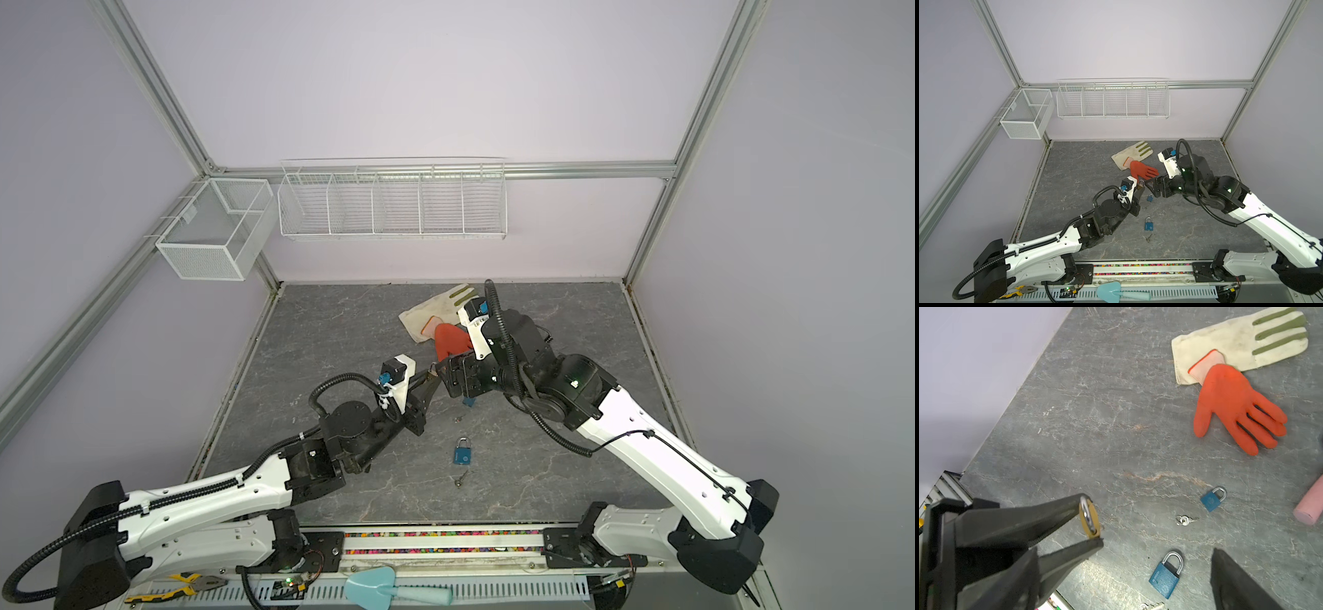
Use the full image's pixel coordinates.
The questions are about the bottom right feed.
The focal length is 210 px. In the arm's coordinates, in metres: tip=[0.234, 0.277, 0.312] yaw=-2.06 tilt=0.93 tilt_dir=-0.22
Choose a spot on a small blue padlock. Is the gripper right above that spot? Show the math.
Small blue padlock: pixel (1213, 499)
Spot straight below the gripper: (1181, 546)
Gap right in the picture ≈ 0.060 m
Gap up in the picture ≈ 0.067 m
Picture right, in the arm's axes = (cos(yaw), sin(yaw)) = (cos(-2.06), sin(-2.06)) = (-0.470, -0.883)
Picture up, in the arm's axes = (-sin(yaw), cos(yaw)) = (0.883, -0.470)
Move = gap right · picture right + gap up · picture up = 0.060 · (-0.470, -0.883) + 0.067 · (0.883, -0.470) = (0.031, -0.084) m
Target = tip + move = (0.234, 0.277) + (0.031, -0.084) = (0.265, 0.193) m
Distance to move = √(0.031² + (-0.084)²) = 0.090 m
Lined up (within 0.02 m)? 0.090 ≥ 0.02, so no
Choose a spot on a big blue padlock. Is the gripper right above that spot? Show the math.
Big blue padlock: pixel (1166, 577)
Spot straight below the gripper: (1181, 546)
Gap right in the picture ≈ -0.027 m
Gap up in the picture ≈ -0.043 m
Picture right, in the arm's axes = (cos(yaw), sin(yaw)) = (cos(-2.06), sin(-2.06)) = (-0.470, -0.883)
Picture up, in the arm's axes = (-sin(yaw), cos(yaw)) = (0.883, -0.470)
Move = gap right · picture right + gap up · picture up = -0.027 · (-0.470, -0.883) + (-0.043) · (0.883, -0.470) = (-0.025, 0.044) m
Target = tip + move = (0.234, 0.277) + (-0.025, 0.044) = (0.209, 0.321) m
Distance to move = √((-0.025)² + 0.044²) = 0.051 m
Lined up (within 0.02 m)? 0.051 ≥ 0.02, so no
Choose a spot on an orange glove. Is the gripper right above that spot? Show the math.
Orange glove: pixel (1233, 405)
Spot straight below the gripper: (1181, 546)
Gap right in the picture ≈ 0.120 m
Gap up in the picture ≈ 0.220 m
Picture right, in the arm's axes = (cos(yaw), sin(yaw)) = (cos(-2.06), sin(-2.06)) = (-0.470, -0.883)
Picture up, in the arm's axes = (-sin(yaw), cos(yaw)) = (0.883, -0.470)
Move = gap right · picture right + gap up · picture up = 0.120 · (-0.470, -0.883) + 0.220 · (0.883, -0.470) = (0.138, -0.209) m
Target = tip + move = (0.234, 0.277) + (0.138, -0.209) = (0.372, 0.068) m
Distance to move = √(0.138² + (-0.209)²) = 0.250 m
Lined up (within 0.02 m)? 0.250 ≥ 0.02, so no
